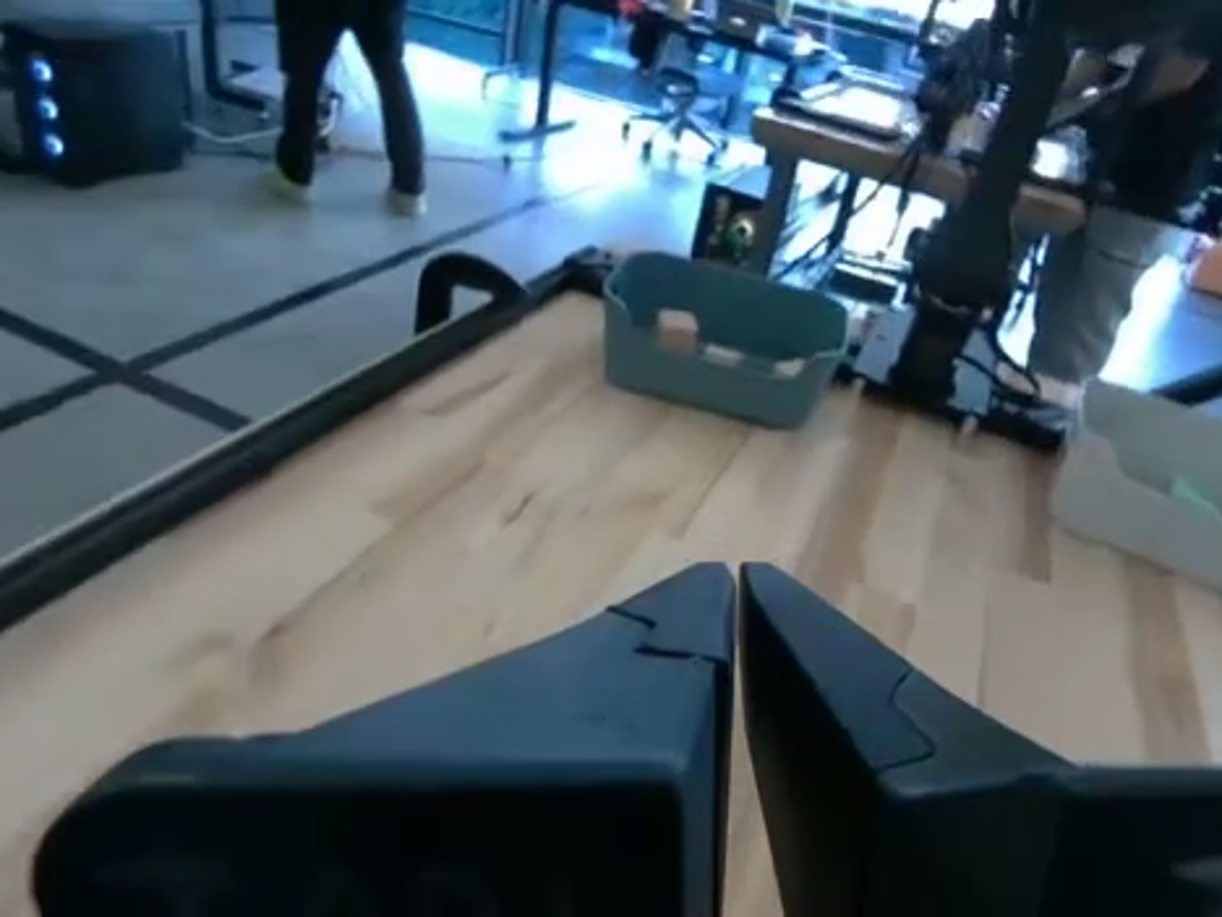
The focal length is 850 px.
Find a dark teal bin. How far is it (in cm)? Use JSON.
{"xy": [771, 325], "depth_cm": 77.8}
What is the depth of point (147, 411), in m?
1.964
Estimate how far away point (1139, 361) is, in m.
3.312
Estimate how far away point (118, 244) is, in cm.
268.4
